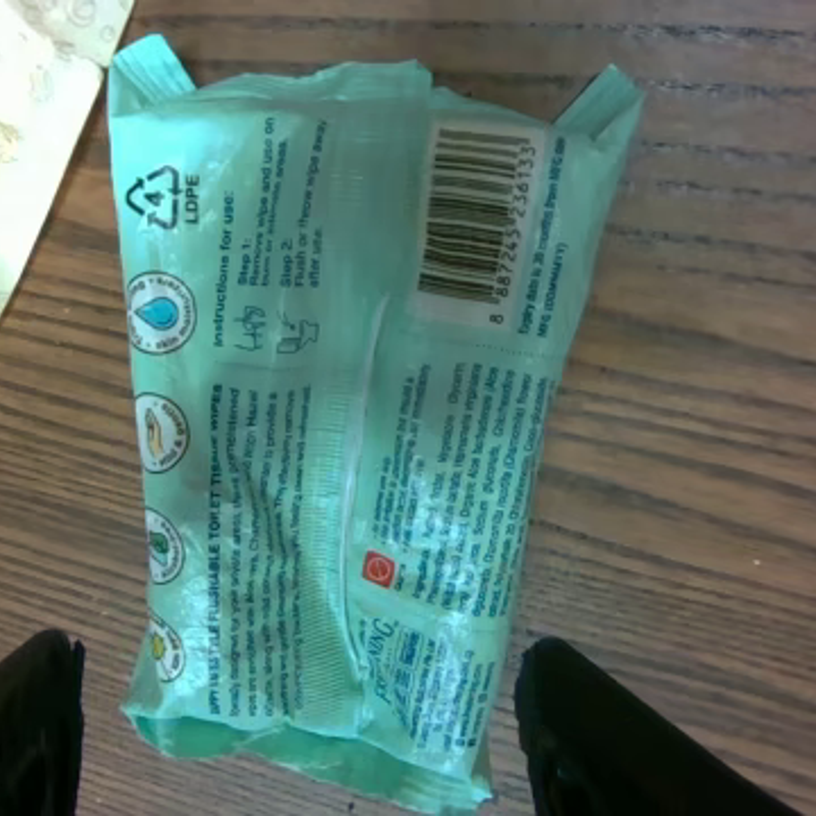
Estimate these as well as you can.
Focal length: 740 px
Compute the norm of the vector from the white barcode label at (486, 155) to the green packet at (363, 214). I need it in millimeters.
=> 19 millimeters.
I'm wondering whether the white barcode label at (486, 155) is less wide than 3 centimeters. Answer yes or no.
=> Yes.
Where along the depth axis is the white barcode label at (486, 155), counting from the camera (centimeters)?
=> 10.2 centimeters.
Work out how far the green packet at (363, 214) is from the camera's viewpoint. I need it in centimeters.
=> 10.5 centimeters.
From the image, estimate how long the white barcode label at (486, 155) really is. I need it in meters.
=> 0.028 meters.
